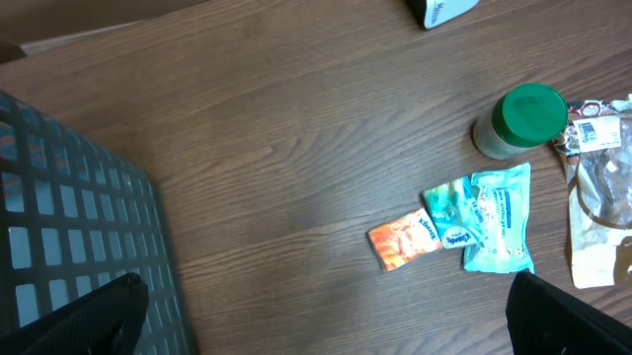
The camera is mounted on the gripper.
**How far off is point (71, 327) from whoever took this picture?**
6.5 centimeters.

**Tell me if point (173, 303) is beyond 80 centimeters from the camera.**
No.

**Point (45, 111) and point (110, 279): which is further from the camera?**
Point (45, 111).

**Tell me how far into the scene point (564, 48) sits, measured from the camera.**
42.7 centimeters.

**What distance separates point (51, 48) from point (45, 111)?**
10.8 centimeters.

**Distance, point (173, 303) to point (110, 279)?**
12.0 centimeters.

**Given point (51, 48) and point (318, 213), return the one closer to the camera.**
Point (318, 213).

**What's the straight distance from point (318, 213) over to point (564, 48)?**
39.7 centimeters.

